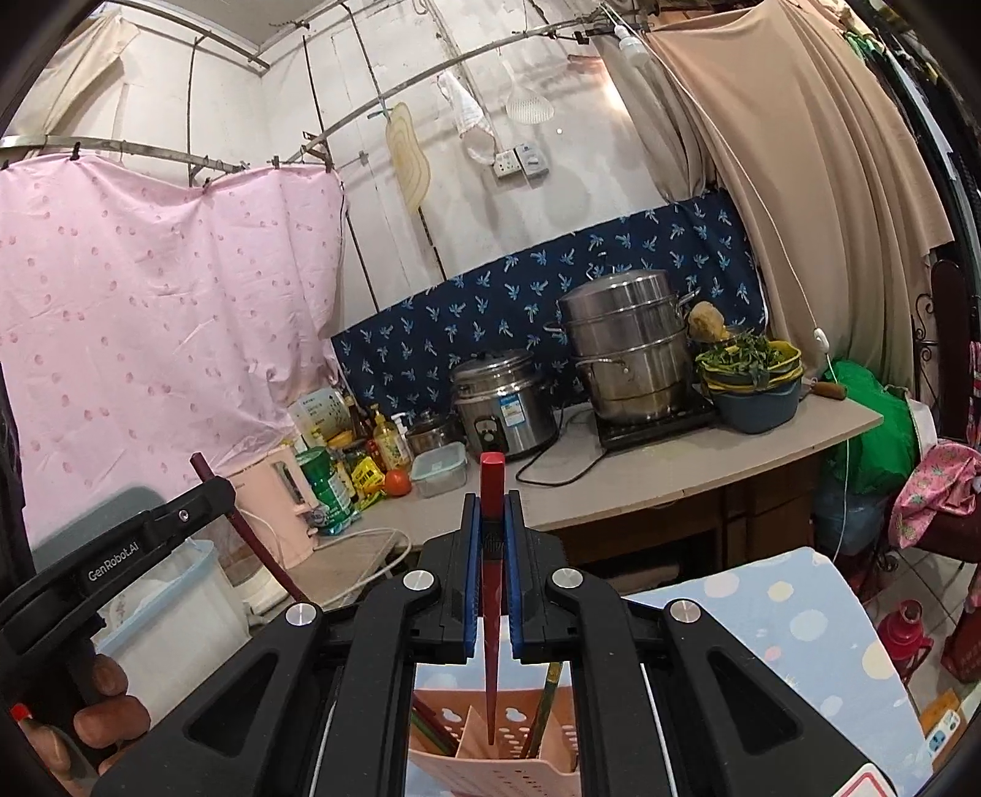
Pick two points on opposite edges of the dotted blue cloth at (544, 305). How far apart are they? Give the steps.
True size ≈ 51.0 cm
Edges: (525, 250), (579, 400)
Size in pixels = √((579 − 525)² + (400 − 250)²) = 159 px
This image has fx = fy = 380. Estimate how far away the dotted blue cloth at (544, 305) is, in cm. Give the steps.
Distance from the camera = focal length × true size / size in pixels = 380 × 51.0 / 159 = 121.9 cm
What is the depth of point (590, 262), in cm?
104.6
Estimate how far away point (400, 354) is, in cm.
126.9
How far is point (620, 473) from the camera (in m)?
0.728
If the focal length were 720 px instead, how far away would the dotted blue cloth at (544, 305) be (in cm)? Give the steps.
Distance from the camera = focal length × true size / size in pixels = 720 × 51.0 / 159 = 230.9 cm
